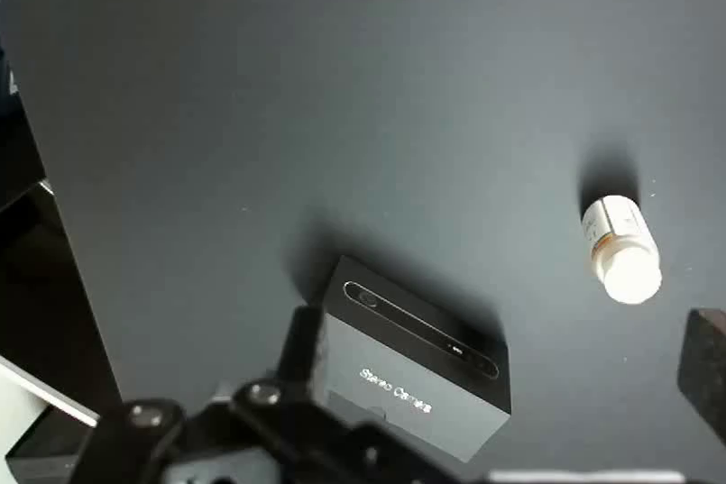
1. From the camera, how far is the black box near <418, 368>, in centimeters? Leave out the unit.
59.4
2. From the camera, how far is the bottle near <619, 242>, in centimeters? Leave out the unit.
52.0
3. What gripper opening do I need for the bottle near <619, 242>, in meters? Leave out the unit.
0.051
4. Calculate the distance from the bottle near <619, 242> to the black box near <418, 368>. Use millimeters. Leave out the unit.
204
